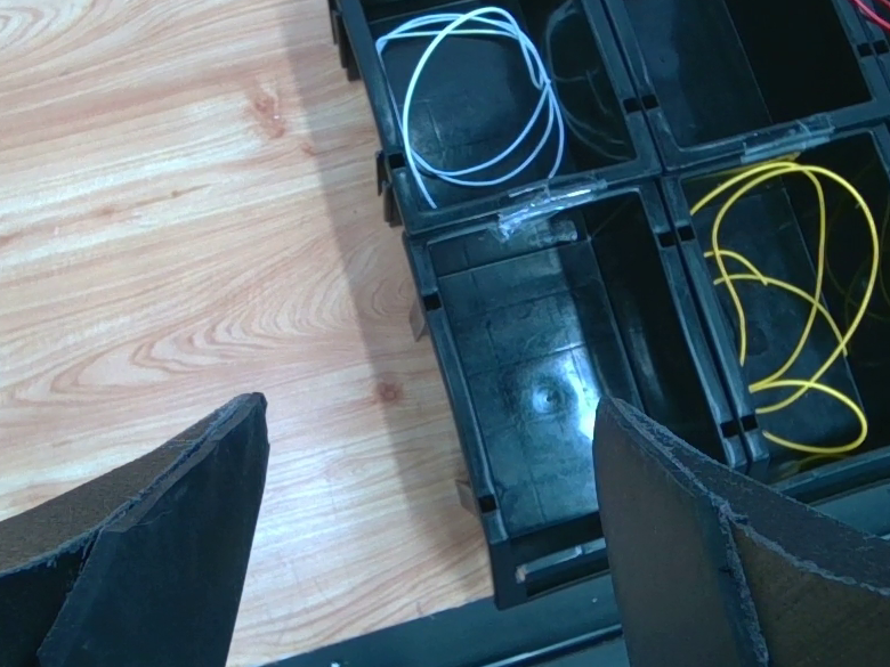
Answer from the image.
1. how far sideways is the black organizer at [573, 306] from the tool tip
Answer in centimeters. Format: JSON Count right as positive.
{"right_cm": 7.5}
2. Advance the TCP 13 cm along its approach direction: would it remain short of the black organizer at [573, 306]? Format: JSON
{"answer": true}
